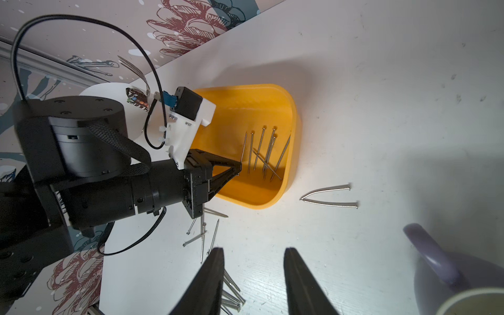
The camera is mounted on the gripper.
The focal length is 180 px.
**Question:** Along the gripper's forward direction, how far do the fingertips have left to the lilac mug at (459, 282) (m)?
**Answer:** 0.011 m

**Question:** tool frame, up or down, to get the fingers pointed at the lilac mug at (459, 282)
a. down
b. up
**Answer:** a. down

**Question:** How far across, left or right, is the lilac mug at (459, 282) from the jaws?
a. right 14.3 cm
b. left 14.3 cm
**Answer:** a. right 14.3 cm

